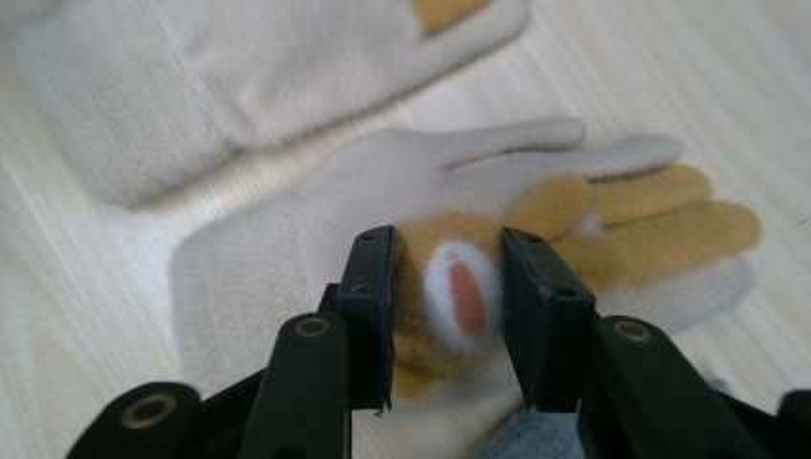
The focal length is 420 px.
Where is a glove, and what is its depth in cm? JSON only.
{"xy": [255, 266], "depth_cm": 12.9}
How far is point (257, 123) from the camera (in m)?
0.152
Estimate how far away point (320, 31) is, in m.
0.155
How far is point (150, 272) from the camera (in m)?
0.153
